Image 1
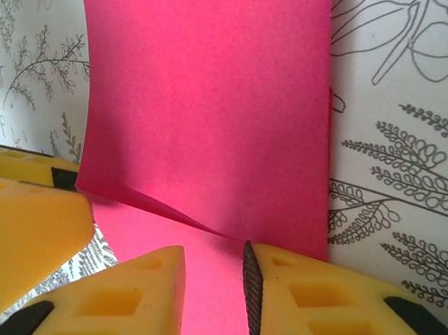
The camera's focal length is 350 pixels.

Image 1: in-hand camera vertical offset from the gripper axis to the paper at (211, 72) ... up by 1.8 inches
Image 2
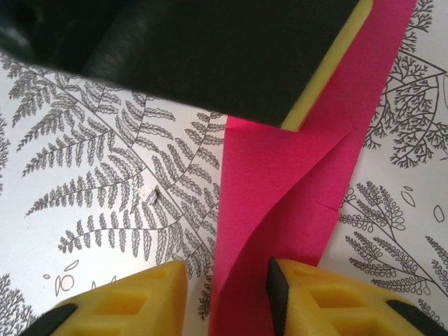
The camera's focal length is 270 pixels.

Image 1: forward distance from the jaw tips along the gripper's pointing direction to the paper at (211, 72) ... 0.8 inches
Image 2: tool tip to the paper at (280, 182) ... 1.4 inches
